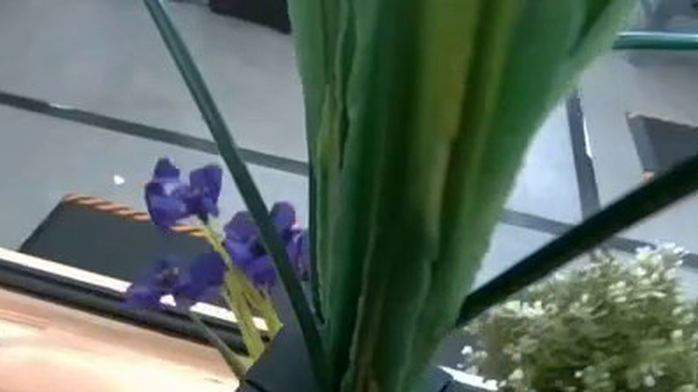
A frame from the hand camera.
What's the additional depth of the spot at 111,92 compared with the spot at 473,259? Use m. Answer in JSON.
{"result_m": 2.14}
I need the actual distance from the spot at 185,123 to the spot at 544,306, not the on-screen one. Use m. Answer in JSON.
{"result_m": 1.96}
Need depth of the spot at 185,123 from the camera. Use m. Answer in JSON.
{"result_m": 2.14}
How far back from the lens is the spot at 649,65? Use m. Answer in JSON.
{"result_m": 3.06}
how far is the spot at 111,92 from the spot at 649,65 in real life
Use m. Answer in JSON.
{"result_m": 2.59}
